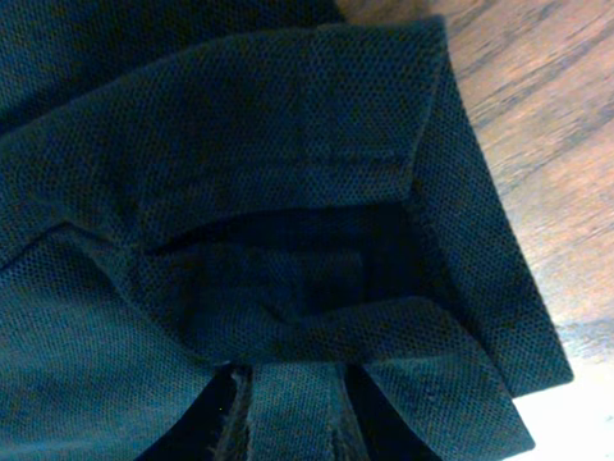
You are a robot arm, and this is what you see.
- I need to know which is nearer the camera, the point at <220, 410> or the point at <111, 302>.
- Pretty sure it's the point at <220, 410>.
- I need to know which is nearer the camera, the point at <383, 88> or the point at <127, 412>.
- Pretty sure it's the point at <383, 88>.
- I want to know how far the point at <605, 128> is from the camera.
- 8.2 centimeters.
- How far does the point at <544, 307> sit from the point at <127, 412>?
- Around 9.7 centimeters, point to point.
- What depth does the camera see the point at <544, 307> at?
- Somewhere near 8.4 centimeters.
- Estimate the camera's range to the point at <343, 123>.
- Its depth is about 7.1 centimeters.
- Not the pixel distance, the real one: how far is the point at <343, 123> from the point at <220, 410>?
- About 5.1 centimeters.
